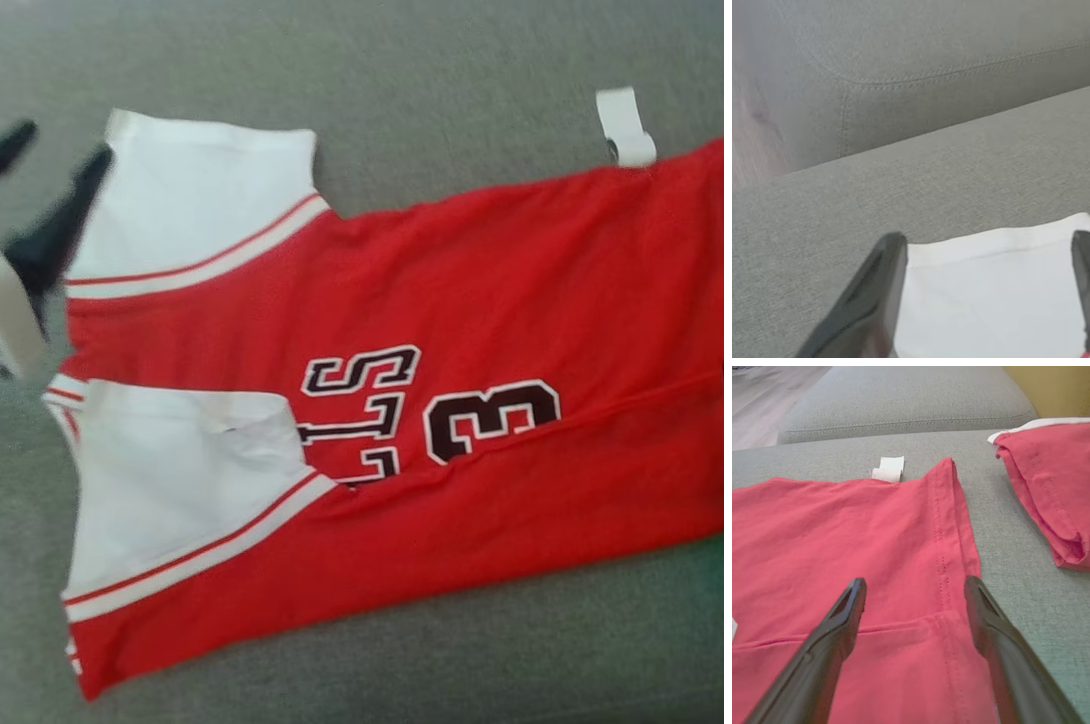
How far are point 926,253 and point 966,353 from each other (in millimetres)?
62

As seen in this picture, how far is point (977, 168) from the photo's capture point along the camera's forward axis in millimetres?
296

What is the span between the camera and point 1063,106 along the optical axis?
1.197 ft

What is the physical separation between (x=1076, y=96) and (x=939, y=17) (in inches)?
7.61

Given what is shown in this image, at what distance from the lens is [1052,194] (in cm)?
26.8

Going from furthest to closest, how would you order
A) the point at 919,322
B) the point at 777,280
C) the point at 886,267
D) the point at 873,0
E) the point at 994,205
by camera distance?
1. the point at 873,0
2. the point at 994,205
3. the point at 777,280
4. the point at 919,322
5. the point at 886,267

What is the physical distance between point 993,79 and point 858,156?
218 millimetres

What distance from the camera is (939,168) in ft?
0.987

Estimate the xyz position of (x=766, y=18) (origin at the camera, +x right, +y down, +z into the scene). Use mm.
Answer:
(-177, -200, 572)

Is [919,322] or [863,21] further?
[863,21]

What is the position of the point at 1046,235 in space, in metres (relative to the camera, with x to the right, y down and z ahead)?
(0.080, 0.034, 0.239)

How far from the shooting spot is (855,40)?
18.42 inches

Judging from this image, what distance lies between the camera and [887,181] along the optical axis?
29.4 cm

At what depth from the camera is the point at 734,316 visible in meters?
0.220

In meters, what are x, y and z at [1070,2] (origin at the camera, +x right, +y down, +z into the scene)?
(0.210, -0.233, 0.537)

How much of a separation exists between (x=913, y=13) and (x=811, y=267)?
0.350 metres

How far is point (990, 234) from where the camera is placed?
241 millimetres

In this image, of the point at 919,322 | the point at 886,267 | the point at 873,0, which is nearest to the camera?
the point at 886,267

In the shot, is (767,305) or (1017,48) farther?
(1017,48)

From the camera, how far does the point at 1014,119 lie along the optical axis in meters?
0.354

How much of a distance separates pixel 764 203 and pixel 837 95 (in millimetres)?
191

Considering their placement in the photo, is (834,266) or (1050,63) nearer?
(834,266)

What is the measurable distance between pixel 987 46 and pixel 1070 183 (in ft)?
0.822
